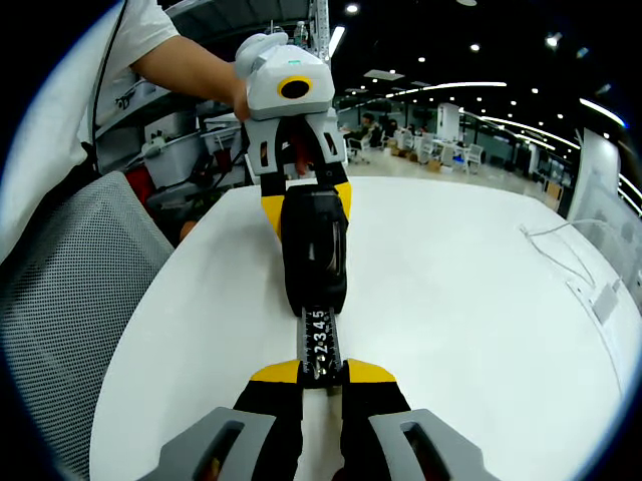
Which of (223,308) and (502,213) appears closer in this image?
(223,308)

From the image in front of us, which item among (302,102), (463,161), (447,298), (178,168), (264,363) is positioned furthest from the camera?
(463,161)

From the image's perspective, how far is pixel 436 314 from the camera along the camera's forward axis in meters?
0.15

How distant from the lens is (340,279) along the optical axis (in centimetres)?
14.9

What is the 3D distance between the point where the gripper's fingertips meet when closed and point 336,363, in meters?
0.01

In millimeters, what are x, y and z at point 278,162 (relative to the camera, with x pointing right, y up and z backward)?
(-43, 87, -186)

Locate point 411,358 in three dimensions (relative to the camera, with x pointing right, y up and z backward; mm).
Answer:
(61, -71, -125)

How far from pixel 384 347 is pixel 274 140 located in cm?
19.8

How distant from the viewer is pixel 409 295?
173mm

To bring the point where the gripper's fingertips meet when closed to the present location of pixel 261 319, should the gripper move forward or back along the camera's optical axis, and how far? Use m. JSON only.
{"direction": "forward", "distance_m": 0.029}

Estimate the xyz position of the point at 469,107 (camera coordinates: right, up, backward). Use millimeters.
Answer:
(3466, 3479, -3206)

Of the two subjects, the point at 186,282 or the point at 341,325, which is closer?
the point at 341,325

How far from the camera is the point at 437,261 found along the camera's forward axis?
0.692 ft

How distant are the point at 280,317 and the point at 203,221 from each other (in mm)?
256

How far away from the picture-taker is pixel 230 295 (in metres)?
0.18

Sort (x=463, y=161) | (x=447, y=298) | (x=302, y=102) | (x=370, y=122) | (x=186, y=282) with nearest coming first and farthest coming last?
1. (x=302, y=102)
2. (x=447, y=298)
3. (x=186, y=282)
4. (x=463, y=161)
5. (x=370, y=122)

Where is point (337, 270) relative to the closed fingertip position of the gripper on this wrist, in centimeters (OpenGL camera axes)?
(0.6, 5.1, -2.0)

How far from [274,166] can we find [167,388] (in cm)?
20.5

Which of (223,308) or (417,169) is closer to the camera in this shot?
(223,308)

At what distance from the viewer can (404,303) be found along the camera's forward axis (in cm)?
16.6

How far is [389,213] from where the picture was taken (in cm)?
30.6

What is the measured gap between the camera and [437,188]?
17.04 inches

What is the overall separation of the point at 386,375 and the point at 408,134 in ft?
14.57

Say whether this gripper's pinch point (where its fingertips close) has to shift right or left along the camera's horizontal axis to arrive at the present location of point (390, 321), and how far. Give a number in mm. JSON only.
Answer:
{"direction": "right", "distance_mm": 48}

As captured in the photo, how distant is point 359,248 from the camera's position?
0.23 metres

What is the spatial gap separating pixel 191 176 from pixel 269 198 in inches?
44.34

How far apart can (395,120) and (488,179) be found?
262.6 cm
